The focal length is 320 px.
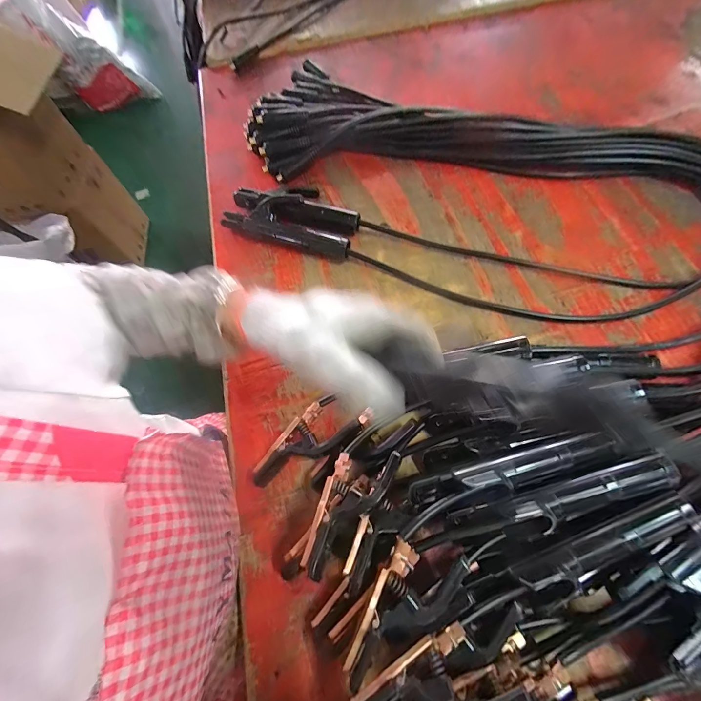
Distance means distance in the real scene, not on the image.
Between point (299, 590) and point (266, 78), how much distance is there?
86.8 centimetres

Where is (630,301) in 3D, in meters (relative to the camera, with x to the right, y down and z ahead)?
(0.354, -0.061, 0.402)

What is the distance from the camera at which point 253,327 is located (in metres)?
0.231

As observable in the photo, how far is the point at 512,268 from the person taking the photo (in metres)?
0.427

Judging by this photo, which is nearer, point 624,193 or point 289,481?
point 289,481

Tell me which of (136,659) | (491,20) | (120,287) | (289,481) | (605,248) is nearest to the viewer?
(136,659)

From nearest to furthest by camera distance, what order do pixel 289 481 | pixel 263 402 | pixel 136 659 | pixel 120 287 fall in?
pixel 136 659
pixel 120 287
pixel 289 481
pixel 263 402

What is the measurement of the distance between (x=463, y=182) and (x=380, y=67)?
0.342 m

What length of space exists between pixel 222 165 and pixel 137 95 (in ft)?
7.317

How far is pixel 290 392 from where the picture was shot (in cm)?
37.5

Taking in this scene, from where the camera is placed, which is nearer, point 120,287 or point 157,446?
point 157,446

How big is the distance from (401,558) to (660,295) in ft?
1.458

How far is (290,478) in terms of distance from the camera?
33.5cm

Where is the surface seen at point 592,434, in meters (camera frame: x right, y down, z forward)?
(0.222, 0.077, 0.292)

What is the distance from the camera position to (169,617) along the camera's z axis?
18.5cm

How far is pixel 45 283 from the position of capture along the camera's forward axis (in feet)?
0.719

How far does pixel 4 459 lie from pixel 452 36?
911 mm

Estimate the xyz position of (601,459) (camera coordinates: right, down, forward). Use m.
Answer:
(0.223, 0.097, 0.283)

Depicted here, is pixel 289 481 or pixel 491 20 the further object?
pixel 491 20

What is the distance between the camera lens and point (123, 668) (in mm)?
156

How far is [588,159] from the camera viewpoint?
47.5cm

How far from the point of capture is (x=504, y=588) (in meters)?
0.267

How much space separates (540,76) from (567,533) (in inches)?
29.69
